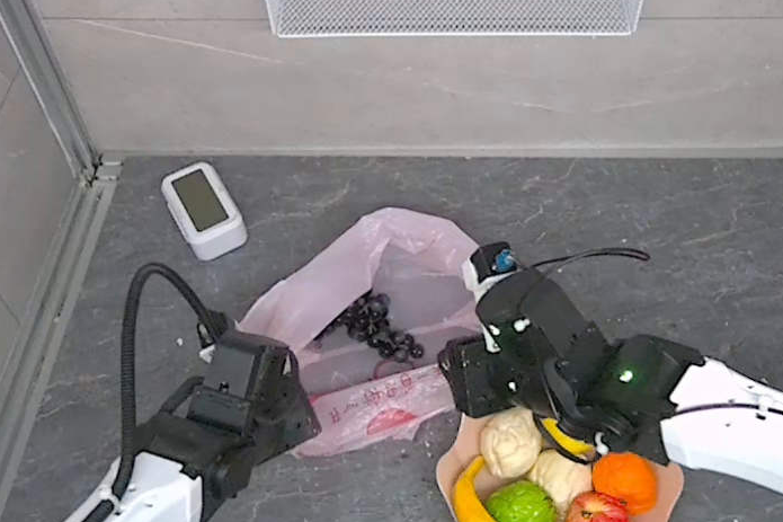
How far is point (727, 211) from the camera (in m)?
1.17
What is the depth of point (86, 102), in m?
1.19
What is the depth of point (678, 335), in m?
1.04
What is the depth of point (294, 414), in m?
0.78
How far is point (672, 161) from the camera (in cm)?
122.5
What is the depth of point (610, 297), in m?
1.07
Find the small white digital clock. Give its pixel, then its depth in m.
(198, 201), 1.125 m
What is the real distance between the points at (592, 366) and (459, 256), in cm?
38.5
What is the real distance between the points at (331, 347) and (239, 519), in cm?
22.6
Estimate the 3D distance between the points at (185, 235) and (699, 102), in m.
0.75
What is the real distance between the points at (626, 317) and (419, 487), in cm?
34.6
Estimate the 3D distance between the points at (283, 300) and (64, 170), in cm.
50.2
